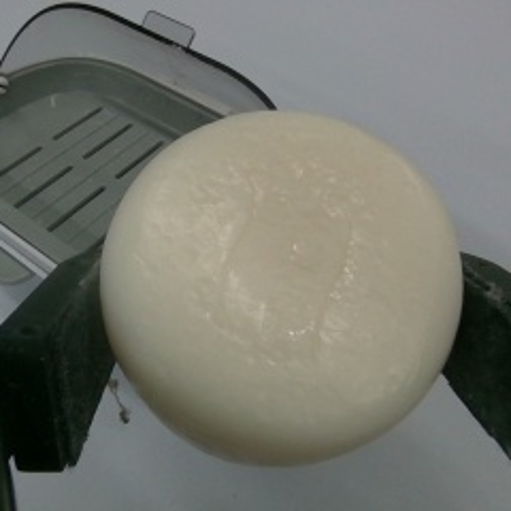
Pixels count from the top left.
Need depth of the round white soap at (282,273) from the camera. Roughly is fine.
6 cm
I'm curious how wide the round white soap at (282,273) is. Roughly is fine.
5 cm
